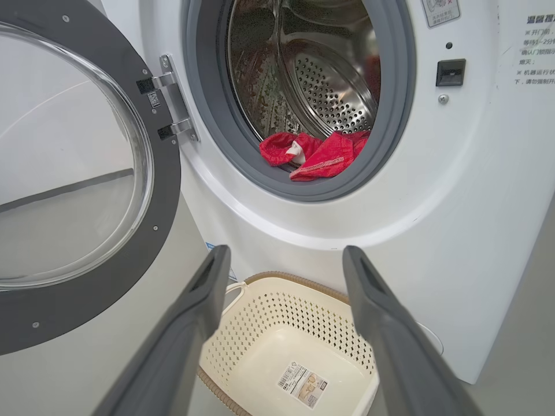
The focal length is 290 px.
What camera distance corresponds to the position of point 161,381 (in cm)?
5.7

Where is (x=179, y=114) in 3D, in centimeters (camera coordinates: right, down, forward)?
(-17.0, -16.2, 50.6)

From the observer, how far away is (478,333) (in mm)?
358

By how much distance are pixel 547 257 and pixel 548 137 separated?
591 mm

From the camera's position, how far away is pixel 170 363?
0.061 metres

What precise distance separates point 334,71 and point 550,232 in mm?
664

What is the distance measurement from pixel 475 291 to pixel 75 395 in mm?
767

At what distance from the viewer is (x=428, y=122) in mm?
290

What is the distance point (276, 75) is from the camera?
0.746 m

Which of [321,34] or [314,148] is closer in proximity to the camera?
[314,148]

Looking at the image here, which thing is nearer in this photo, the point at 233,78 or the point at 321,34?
the point at 233,78

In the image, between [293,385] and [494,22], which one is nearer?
[494,22]

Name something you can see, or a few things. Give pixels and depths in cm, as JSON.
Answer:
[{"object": "clothes", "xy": [317, 153], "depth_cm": 45.8}, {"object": "basket", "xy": [283, 278], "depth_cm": 54.9}]

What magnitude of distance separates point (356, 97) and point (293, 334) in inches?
21.70

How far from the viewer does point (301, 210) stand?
18.39 inches

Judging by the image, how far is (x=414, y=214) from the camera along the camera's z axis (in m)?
0.335

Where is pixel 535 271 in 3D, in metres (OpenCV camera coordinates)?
(0.566, 0.138, 0.596)

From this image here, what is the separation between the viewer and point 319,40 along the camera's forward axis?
68.2 centimetres
